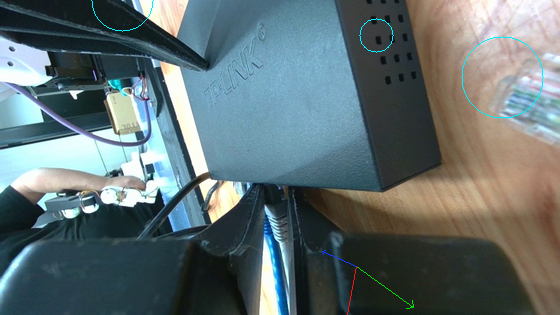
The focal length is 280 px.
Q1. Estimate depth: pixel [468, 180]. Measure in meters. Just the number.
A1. 0.072

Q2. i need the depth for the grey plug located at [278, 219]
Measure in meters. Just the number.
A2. 0.137

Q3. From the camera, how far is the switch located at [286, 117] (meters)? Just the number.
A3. 0.097

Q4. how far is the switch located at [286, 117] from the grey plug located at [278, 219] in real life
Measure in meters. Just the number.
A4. 0.059

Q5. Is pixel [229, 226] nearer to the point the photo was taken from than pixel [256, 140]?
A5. yes

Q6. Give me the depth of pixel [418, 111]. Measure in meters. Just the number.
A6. 0.074

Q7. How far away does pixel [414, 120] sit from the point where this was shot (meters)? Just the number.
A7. 0.073

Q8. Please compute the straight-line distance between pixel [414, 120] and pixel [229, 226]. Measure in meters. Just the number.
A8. 0.061

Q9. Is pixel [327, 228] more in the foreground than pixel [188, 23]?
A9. yes

